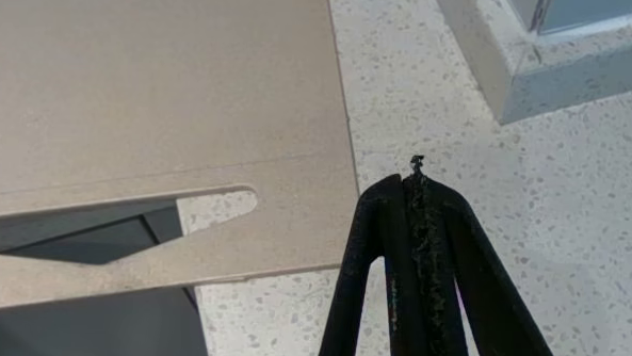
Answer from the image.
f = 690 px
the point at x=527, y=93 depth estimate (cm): 34
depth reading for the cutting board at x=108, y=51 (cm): 40
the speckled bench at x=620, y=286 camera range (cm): 31
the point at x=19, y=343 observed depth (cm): 49
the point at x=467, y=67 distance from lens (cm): 38
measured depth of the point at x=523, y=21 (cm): 33
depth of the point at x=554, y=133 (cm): 35
